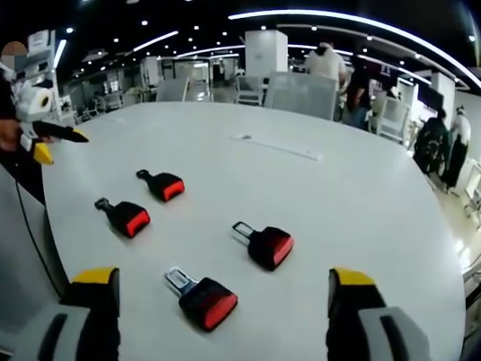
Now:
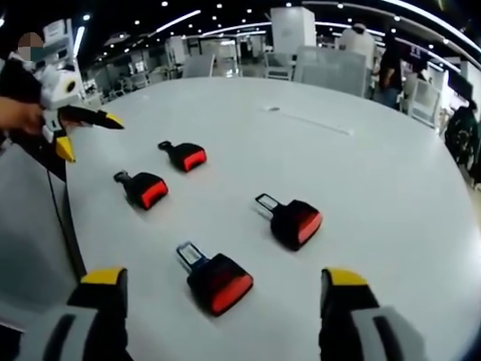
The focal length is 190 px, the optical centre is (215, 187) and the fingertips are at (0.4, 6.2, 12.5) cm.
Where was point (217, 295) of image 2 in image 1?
[207, 314]
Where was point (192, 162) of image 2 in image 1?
[171, 192]
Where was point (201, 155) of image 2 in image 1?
[179, 186]
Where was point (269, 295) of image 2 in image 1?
[253, 312]
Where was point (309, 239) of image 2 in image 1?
[283, 260]
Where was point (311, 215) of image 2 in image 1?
[284, 239]
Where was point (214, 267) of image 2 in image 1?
[202, 289]
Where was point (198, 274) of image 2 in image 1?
[187, 296]
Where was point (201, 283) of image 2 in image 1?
[191, 304]
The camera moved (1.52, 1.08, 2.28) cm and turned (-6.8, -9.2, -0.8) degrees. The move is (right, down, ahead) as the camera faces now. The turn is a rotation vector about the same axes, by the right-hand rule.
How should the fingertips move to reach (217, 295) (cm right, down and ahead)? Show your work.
In image 1: (207, 314)
Lens distortion: too large to triangulate
Depth by eye ≈ 13.9 cm
Right of the camera ≈ 0.2 cm
Down from the camera ≈ 9.0 cm
Offset = (right, down, depth) − fingertips = (0.2, 9.0, 13.9) − (0.4, 6.2, 12.5) = (-0.2, 2.8, 1.4) cm
Between the fingers? no
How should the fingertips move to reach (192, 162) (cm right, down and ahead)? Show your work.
In image 1: (171, 192)
Lens distortion: small
With the camera's turn undone = (171, 192) rotated by (6.8, 9.2, 0.8) degrees = (202, 169)
Parallax in x = 202 − 192 = 10 px
Pixels from centre = 202 − 215 = -13 px
Depth = (focal length × move right − pixels from centre × move ahead) / parallax = (190 × 1.52 − (-13) × 2.28) / 10 = (288.8 − (-29.64)) / 10 = 318.44 / 10 = 31.8 cm
Right of the camera = (x − centre x) × depth / focal length = (192 − 215) × 31.8 / 190 = -3.8 cm
Down from the camera = (y − centre y) × depth / focal length = (162 − 187) × 31.8 / 190 = -4.2 cm
Offset = (right, down, depth) − fingertips = (-3.8, -4.2, 31.8) − (0.4, 6.2, 12.5) = (-4.2, -10.4, 19.3) cm
Between the fingers? no
